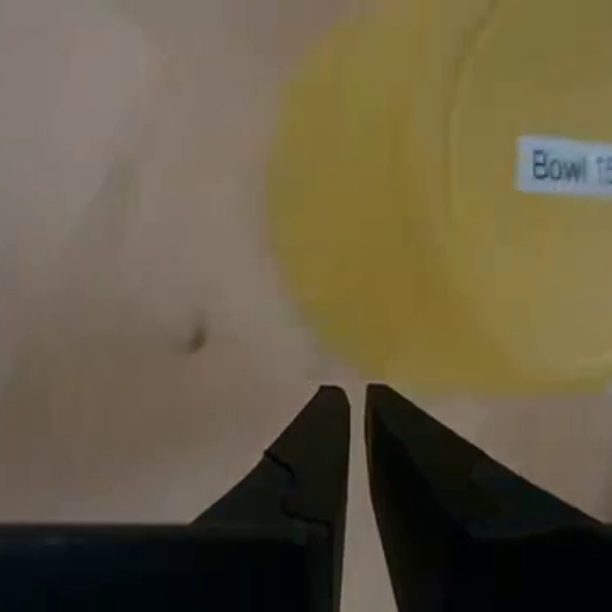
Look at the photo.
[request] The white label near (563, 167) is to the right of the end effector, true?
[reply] Yes.
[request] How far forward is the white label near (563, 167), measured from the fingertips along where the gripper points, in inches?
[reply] 0.7 inches.
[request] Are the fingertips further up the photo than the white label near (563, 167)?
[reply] No.
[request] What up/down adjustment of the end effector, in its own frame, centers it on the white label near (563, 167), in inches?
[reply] Up: 1.8 inches.
